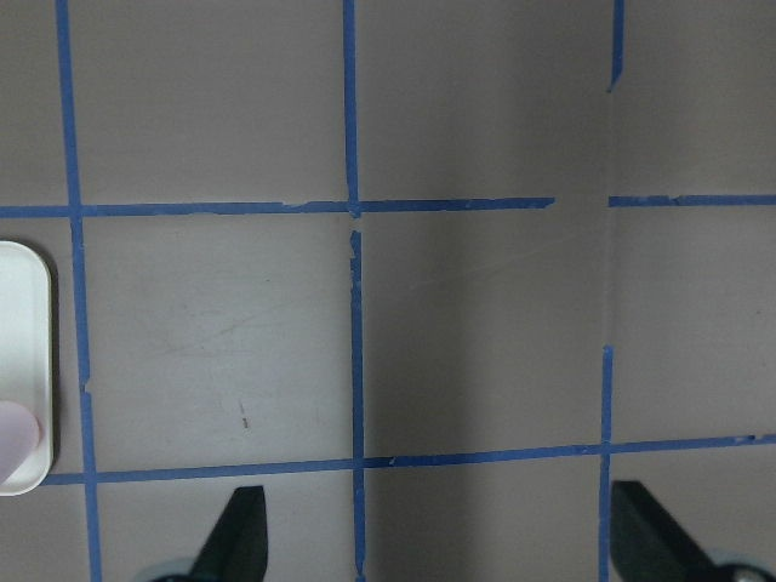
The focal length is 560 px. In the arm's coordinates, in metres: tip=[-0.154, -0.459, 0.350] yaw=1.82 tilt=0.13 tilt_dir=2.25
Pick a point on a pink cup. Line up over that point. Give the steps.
Pink cup: pixel (20, 431)
Where the gripper would land: (361, 333)
Error right in the picture ≈ -0.287 m
Error up in the picture ≈ -0.068 m
Picture right, in the arm's axes = (cos(yaw), sin(yaw)) = (cos(1.82), sin(1.82)) = (-0.247, 0.969)
Picture up, in the arm's axes = (-sin(yaw), cos(yaw)) = (-0.969, -0.247)
Move = error right × picture right + error up × picture up = -0.287 × (-0.247, 0.969) + (-0.068) × (-0.969, -0.247) = (0.137, -0.261) m
Goal = tip + move = (-0.154, -0.459) + (0.137, -0.261) = (-0.017, -0.720) m
Length of the move = √(0.137² + (-0.261)²) = 0.295 m
Lined up already (within 0.02 m)? 0.295 ≥ 0.02, so no
